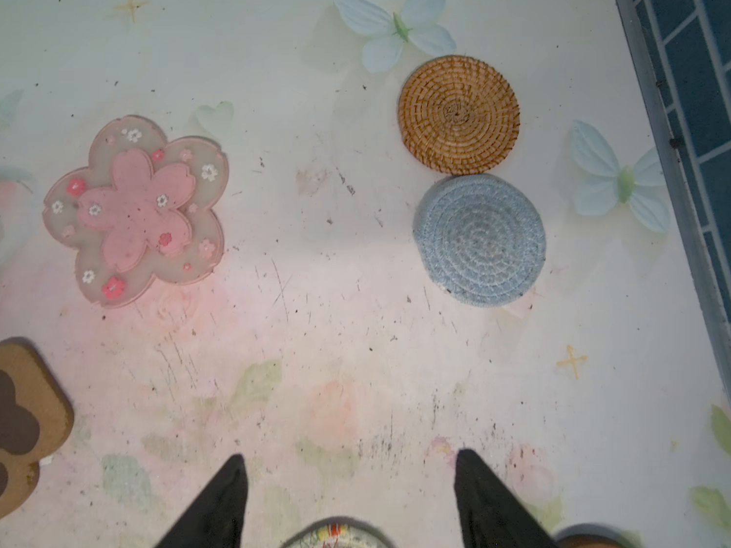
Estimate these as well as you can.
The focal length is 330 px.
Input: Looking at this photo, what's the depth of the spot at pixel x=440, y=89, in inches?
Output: 12.4 inches
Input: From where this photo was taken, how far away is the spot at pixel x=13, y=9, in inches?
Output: 11.8 inches
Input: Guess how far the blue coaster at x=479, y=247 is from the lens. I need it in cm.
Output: 28.9 centimeters
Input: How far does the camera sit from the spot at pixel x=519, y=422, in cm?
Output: 27.0 centimeters
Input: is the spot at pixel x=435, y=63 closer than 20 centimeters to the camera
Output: no
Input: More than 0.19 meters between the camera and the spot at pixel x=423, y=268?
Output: yes
